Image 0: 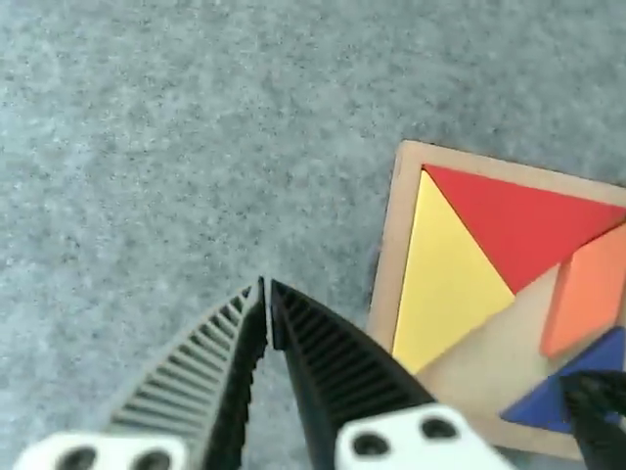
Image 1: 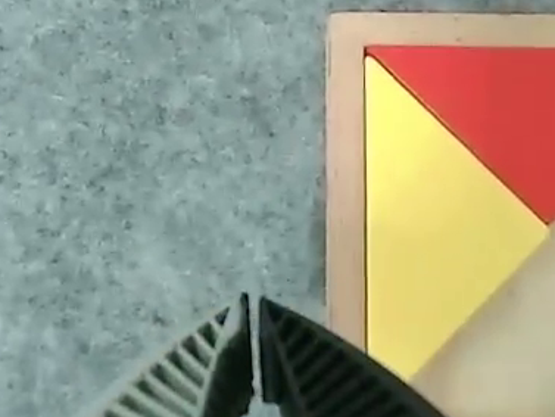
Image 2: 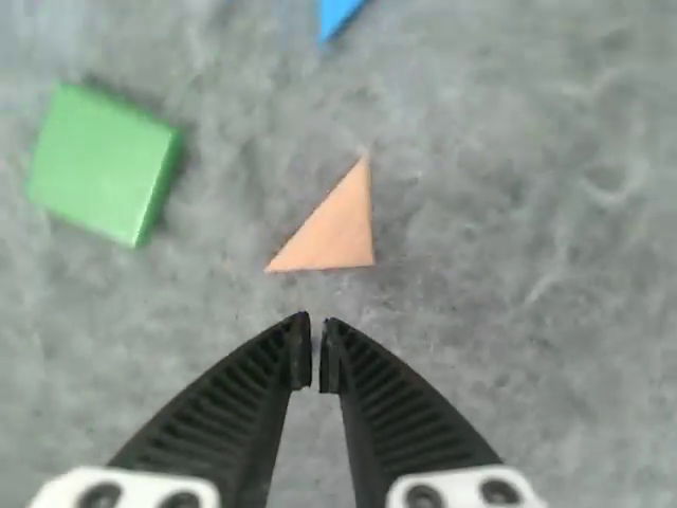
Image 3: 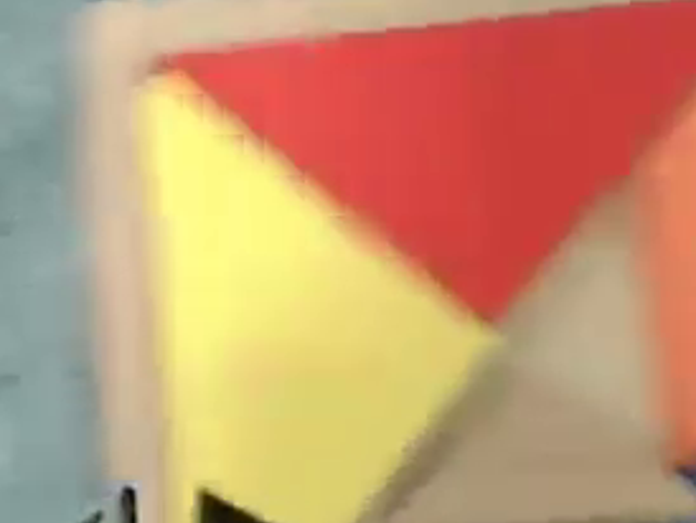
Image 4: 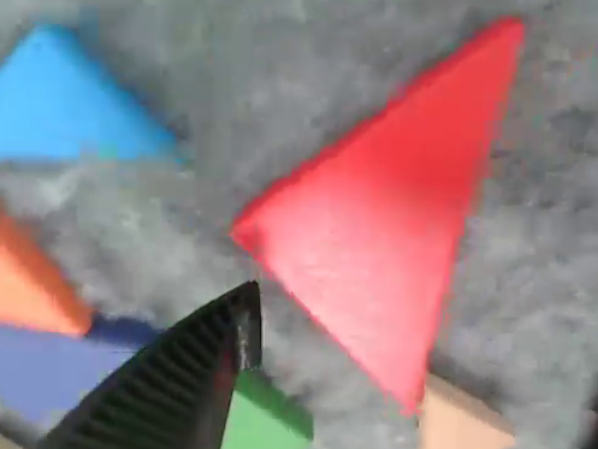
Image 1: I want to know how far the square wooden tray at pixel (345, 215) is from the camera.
Close to 175 mm.
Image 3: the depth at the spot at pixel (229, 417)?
Looks like 170 mm.
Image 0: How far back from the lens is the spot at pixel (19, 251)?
About 187 mm from the camera.
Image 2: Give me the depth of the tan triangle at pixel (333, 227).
Estimated at 156 mm.
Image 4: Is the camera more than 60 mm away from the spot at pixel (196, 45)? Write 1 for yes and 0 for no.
1
